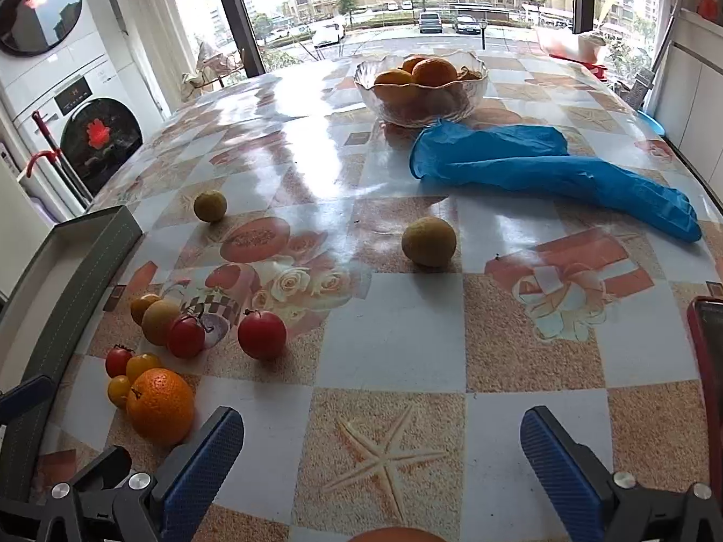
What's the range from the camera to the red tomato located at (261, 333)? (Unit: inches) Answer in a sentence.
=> I'd say 5.5 inches.
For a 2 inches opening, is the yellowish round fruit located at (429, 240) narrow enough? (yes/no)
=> Yes.
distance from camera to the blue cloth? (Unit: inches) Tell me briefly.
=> 7.0 inches, roughly.
